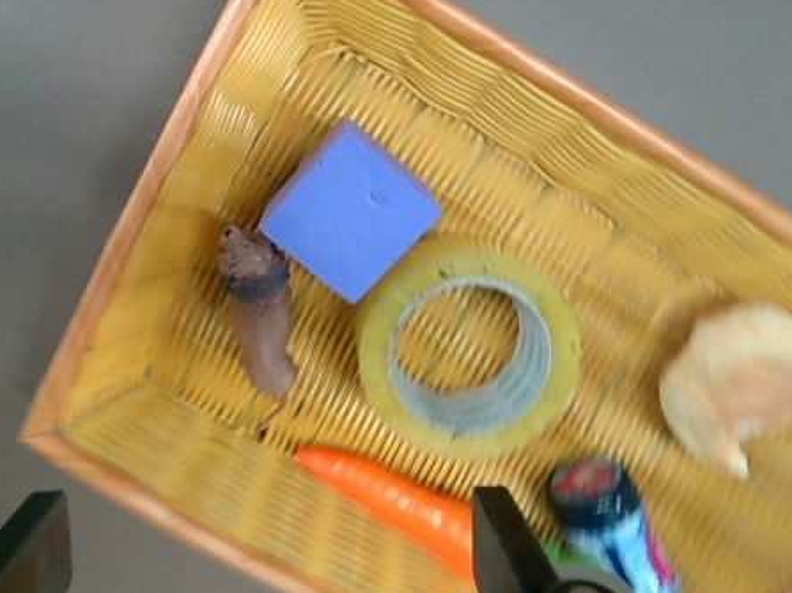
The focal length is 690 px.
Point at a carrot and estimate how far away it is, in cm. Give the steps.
Location: (429, 519)
Opposite edges: (382, 522), (412, 480)
Size in pixels = √((412 − 382)² + (522 − 480)²) = 52 px
Real size ≈ 2.9 cm
Depth = focal length × real size / size in pixels = 690 × 2.9 / 52 = 38.5 cm
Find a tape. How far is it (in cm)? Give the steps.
Location: (488, 418)
Opposite edges: (389, 273), (544, 428)
Size in pixels = √((544 − 389)² + (428 − 273)²) = 219 px
Real size ≈ 11.4 cm
Depth = focal length × real size / size in pixels = 690 × 11.4 / 219 = 35.9 cm
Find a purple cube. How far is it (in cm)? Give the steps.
Location: (351, 211)
Opposite edges: (304, 267), (396, 161)
Size in pixels = √((396 − 304)² + (267 − 161)²) = 140 px
Real size ≈ 6.4 cm
Depth = focal length × real size / size in pixels = 690 × 6.4 / 140 = 31.5 cm
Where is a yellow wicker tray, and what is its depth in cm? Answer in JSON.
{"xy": [539, 170], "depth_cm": 36.7}
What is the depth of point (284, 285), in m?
0.324
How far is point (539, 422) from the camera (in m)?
0.347
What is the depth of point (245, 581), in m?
0.420
